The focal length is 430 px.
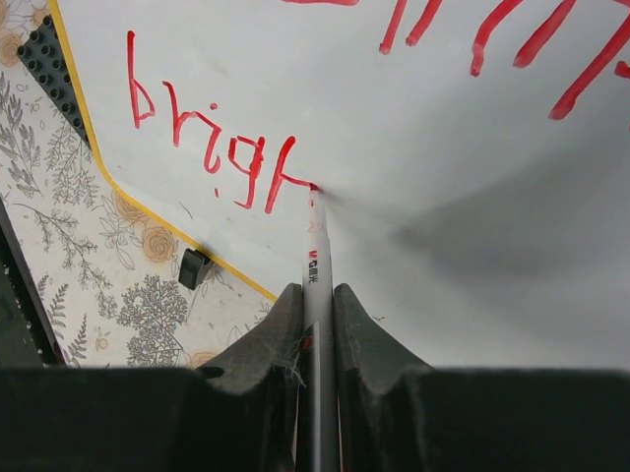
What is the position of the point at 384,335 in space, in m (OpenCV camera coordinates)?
(0.016, 0.023, 0.096)

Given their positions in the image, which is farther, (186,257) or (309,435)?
(186,257)

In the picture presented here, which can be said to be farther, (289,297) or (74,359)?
(74,359)

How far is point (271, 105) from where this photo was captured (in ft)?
0.560

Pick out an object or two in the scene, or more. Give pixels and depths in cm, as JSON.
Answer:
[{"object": "marker", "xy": [317, 246], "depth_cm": 15.2}, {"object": "board", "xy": [510, 256], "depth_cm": 15.1}]

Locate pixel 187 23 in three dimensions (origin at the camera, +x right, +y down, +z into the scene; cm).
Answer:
(-5.0, -8.4, 16.9)

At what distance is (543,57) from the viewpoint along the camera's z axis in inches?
4.26

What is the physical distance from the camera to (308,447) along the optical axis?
0.086m

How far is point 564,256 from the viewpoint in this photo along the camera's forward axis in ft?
0.456

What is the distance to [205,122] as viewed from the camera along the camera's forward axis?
201mm

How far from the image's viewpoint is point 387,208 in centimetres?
17.0

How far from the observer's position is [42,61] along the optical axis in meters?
0.338

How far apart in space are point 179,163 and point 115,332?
0.542ft

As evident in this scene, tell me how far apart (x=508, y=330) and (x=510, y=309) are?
0.013 m

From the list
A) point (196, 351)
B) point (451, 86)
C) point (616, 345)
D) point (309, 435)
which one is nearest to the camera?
point (309, 435)

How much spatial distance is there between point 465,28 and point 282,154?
9.2 cm

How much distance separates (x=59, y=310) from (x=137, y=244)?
0.087 m

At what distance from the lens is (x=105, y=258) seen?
0.330m
